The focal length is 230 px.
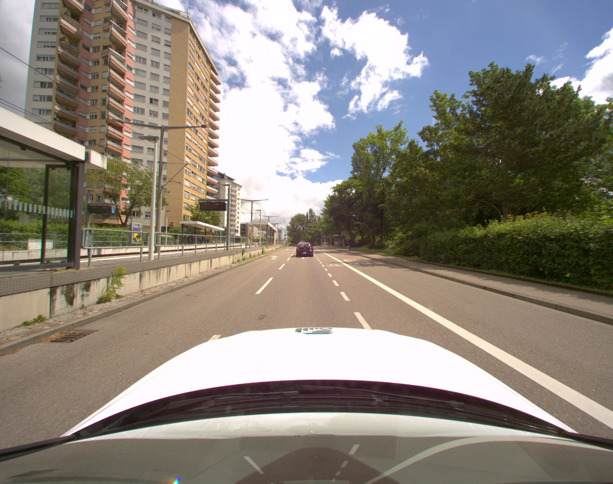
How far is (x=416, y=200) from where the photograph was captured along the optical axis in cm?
1493

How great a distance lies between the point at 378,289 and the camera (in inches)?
281

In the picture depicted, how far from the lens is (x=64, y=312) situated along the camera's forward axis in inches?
180

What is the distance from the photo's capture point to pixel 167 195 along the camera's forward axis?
5052 cm

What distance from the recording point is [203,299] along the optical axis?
6114mm

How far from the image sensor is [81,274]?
4877 millimetres

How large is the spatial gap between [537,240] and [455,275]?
2.65 meters

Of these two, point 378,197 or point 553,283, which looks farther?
point 378,197

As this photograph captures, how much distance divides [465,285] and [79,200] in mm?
10695

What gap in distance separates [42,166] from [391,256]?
66.1 feet

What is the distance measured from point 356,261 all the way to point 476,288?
9846 millimetres

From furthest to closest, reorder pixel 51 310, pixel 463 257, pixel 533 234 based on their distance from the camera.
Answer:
pixel 463 257 → pixel 533 234 → pixel 51 310

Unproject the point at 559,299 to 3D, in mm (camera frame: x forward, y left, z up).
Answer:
(5220, -5653, -1313)

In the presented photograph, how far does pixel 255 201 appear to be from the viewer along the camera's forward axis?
4616 centimetres

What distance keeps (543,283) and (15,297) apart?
1260 centimetres

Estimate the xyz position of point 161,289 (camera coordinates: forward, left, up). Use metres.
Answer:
(7.00, 4.56, -1.48)

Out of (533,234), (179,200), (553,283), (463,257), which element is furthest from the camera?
(179,200)

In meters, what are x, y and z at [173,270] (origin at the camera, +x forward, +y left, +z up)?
(8.27, 4.95, -1.06)

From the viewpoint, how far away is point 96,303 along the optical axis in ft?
17.2

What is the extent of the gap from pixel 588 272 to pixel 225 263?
14.8m

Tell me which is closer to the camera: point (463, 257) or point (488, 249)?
point (488, 249)

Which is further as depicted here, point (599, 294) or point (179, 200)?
point (179, 200)

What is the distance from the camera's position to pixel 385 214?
117ft
